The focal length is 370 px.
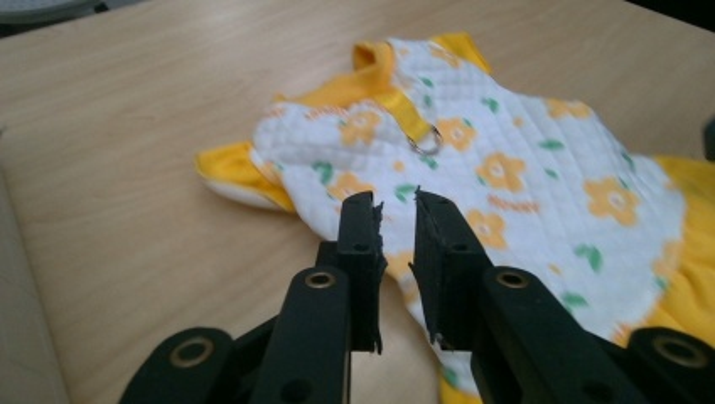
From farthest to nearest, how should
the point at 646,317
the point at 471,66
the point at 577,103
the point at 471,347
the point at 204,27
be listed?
the point at 204,27, the point at 471,66, the point at 577,103, the point at 646,317, the point at 471,347

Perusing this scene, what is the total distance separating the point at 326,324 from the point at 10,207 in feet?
0.81

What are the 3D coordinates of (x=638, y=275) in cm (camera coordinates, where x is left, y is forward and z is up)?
(-14.2, 18.4, -3.7)

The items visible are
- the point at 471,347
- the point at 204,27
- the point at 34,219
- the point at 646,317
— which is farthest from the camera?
the point at 204,27

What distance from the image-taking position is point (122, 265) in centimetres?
19.3

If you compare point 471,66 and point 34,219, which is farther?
point 471,66

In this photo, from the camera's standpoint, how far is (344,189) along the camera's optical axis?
8.41 inches

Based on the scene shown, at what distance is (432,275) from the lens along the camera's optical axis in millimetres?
85

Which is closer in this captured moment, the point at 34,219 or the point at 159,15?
the point at 34,219

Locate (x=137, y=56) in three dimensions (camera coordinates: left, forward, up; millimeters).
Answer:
(190, 314, 126)

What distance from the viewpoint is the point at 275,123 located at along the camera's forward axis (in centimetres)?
23.2

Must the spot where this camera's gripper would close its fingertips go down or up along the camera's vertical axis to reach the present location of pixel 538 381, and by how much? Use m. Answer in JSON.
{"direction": "down", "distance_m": 0.017}

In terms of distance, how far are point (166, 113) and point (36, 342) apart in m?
0.17

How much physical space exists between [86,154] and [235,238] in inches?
5.11

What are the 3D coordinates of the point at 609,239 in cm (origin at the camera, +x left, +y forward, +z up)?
(-13.5, 19.4, -2.0)

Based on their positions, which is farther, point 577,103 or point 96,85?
point 96,85

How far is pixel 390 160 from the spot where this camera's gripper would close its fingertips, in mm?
116

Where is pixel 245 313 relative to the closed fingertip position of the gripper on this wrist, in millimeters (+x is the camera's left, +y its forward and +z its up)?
(65, 66, -47)

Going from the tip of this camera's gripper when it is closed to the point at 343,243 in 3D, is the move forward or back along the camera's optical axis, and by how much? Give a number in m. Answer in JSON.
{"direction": "back", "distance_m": 0.032}

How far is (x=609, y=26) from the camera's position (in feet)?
1.20

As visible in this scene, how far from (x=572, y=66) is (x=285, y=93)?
0.25 metres

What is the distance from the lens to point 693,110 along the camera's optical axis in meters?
0.28

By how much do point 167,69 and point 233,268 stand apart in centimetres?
20.5

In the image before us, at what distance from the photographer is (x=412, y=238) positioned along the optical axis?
0.20 m

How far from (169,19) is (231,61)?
10.5cm

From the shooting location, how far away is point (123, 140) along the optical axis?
0.25m

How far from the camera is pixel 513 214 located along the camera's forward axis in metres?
0.20
